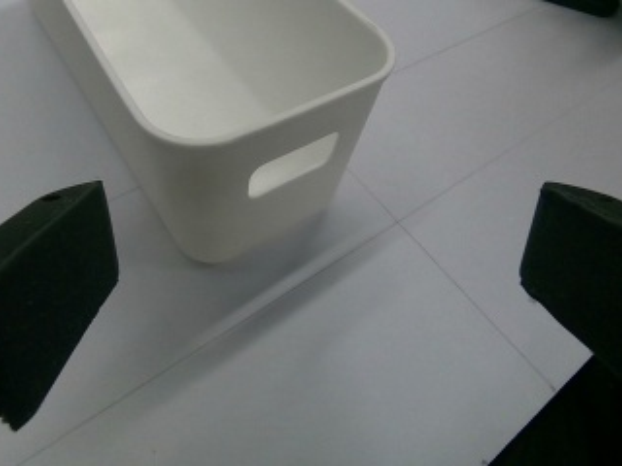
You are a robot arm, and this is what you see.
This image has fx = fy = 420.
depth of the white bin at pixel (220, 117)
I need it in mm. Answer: It's roughly 252 millimeters from the lens.
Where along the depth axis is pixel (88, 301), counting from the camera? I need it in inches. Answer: Close to 3.1 inches.
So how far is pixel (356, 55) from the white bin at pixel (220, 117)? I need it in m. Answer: I'd say 0.107 meters.
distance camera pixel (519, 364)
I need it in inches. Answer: Depth: 7.9 inches.
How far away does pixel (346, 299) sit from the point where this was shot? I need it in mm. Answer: It's 205 millimeters away.
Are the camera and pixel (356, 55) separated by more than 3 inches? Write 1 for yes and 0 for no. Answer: 1
